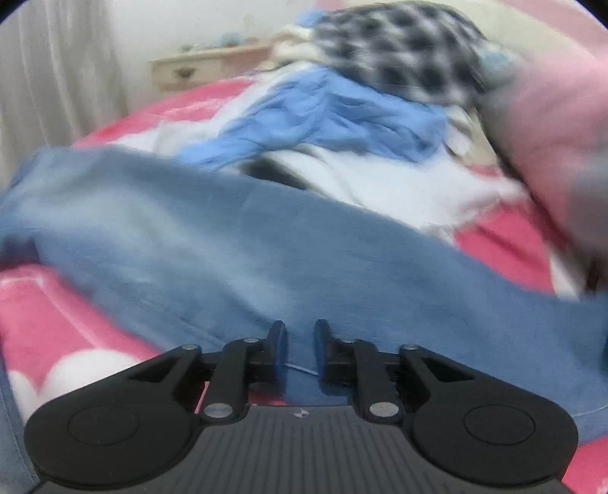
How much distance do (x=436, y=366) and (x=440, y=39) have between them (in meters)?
0.420

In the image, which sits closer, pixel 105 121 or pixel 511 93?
pixel 511 93

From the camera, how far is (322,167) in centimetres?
26.0

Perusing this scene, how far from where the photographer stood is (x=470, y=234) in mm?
226

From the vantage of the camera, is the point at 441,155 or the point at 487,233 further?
the point at 441,155

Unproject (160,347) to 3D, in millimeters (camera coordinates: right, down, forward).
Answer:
(-88, 58, 154)

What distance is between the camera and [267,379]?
3.38 inches

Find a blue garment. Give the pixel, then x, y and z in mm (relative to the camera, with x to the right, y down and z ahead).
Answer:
(334, 113), at (37, -157, 283)

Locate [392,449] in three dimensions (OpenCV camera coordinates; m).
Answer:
(0.018, 0.037, 0.043)

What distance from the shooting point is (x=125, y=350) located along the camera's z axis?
0.155 m

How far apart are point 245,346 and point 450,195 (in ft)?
0.752

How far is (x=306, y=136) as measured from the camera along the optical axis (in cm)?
27.4

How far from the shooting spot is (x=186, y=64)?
0.940 metres

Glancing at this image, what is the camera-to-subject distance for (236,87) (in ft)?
1.968

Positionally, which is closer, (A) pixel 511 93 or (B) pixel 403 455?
(B) pixel 403 455

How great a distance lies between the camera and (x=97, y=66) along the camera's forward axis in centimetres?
79.0

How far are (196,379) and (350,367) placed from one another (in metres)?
0.049

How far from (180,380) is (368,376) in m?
0.051

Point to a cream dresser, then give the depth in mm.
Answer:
(198,72), 947 mm

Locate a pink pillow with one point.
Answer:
(550,125)
